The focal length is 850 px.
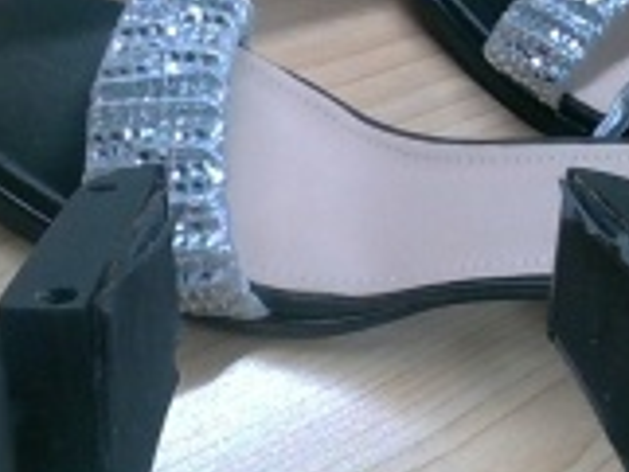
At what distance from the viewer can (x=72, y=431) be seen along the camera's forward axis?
80 millimetres

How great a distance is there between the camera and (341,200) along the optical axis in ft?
0.72

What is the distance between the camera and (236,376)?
0.652 feet

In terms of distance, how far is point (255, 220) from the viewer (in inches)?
8.10

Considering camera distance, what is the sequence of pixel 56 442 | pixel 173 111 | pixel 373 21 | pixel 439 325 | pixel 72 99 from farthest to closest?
pixel 373 21, pixel 439 325, pixel 72 99, pixel 173 111, pixel 56 442

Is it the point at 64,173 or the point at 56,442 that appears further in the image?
the point at 64,173

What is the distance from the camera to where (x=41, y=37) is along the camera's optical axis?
0.703ft

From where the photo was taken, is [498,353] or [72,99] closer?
[72,99]

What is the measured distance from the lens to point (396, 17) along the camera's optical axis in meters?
0.30

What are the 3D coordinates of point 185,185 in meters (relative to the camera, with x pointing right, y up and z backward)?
(-0.027, 0.011, -0.176)

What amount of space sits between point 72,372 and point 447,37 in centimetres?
24.0

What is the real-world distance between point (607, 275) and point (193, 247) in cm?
10.0

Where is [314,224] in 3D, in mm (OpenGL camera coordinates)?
(0, 3, -211)

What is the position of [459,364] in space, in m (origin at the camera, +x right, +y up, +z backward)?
(0.038, -0.034, -0.222)

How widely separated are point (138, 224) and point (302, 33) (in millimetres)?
197

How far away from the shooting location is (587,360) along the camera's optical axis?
0.345 ft

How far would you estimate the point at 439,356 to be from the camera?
221 mm

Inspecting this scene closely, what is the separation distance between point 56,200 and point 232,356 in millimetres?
54

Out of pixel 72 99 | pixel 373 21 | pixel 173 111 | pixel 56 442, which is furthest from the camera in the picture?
pixel 373 21

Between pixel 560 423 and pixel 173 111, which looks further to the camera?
pixel 560 423

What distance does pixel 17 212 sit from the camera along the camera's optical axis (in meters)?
0.19

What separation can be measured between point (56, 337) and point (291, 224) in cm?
13.3

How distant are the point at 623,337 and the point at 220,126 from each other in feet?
0.35
